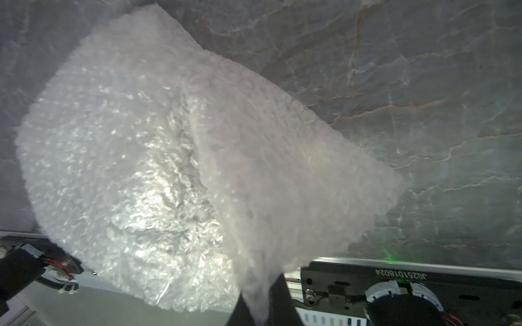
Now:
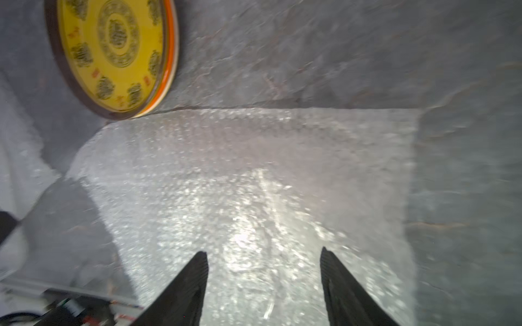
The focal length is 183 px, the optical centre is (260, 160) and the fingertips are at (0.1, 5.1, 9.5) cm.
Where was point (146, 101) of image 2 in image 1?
out of view
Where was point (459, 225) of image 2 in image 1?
[437, 104]
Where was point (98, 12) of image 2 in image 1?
out of view
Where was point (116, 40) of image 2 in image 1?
out of view
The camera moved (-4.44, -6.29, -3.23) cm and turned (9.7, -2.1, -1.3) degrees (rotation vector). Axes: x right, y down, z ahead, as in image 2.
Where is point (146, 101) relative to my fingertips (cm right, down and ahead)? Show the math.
Same point in image 1: out of view, so can't triangulate
Depth by eye ≈ 17.7 cm
Right of the camera ≈ -11.0 cm
Down from the camera ≈ -5.3 cm
From the fingertips = (right, down, depth) − fingertips = (-11.0, -5.3, 17.7) − (0.1, 5.1, 9.5) = (-11.1, -10.4, 8.2) cm
Would the fingertips close on that exact spot? no
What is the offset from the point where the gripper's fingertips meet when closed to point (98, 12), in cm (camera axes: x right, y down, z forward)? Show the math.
Same point in image 1: out of view, so can't triangulate
Depth by eye ≈ 17.4 cm
Right of the camera ≈ -15.4 cm
Down from the camera ≈ -13.2 cm
From the fingertips = (right, down, depth) − fingertips = (-15.4, -13.2, 17.4) − (0.1, 5.1, 9.5) = (-15.5, -18.3, 7.9) cm
Would the fingertips close on that exact spot? no
